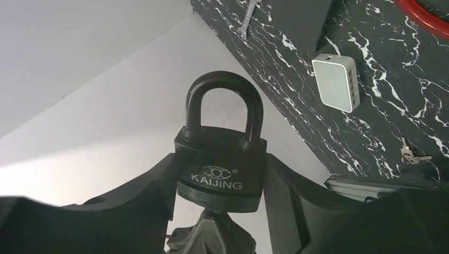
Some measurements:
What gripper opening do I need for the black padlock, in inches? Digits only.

2.2

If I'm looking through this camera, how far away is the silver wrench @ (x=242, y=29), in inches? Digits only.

22.6

